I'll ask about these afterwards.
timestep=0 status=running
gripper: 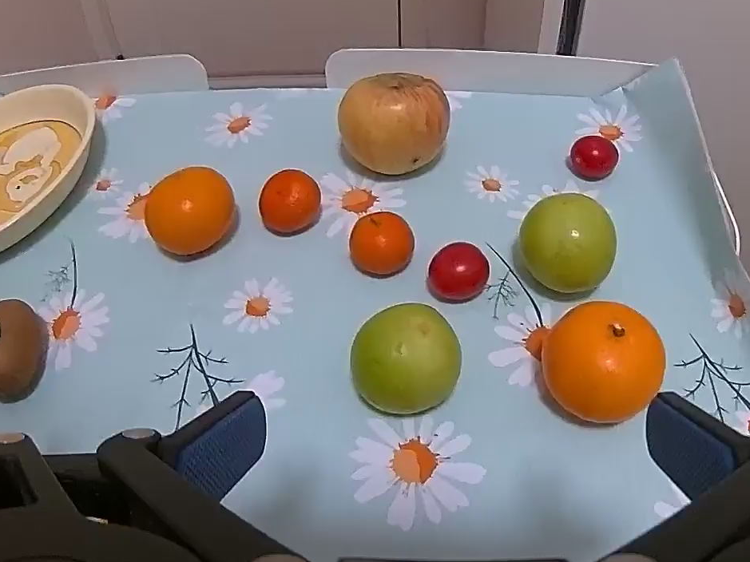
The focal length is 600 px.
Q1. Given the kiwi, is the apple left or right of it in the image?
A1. Right.

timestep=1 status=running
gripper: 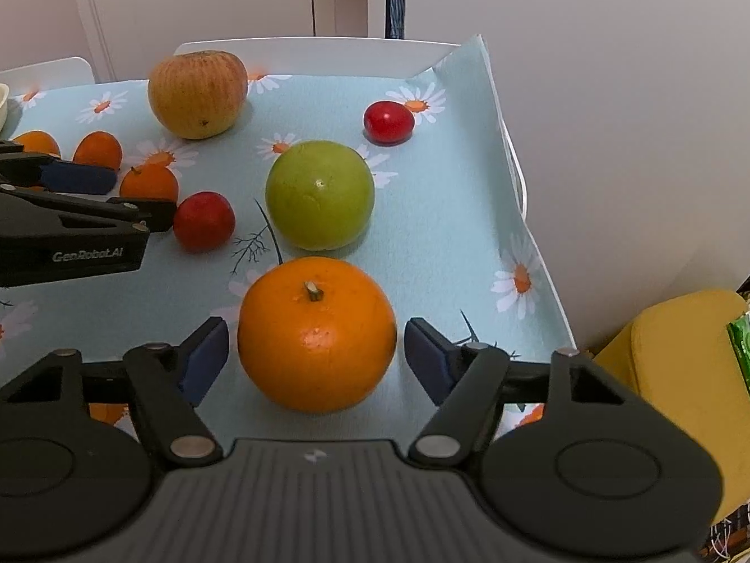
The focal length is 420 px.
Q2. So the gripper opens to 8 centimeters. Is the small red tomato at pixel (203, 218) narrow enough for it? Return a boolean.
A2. True

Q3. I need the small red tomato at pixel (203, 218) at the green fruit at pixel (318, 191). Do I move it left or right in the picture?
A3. Right.

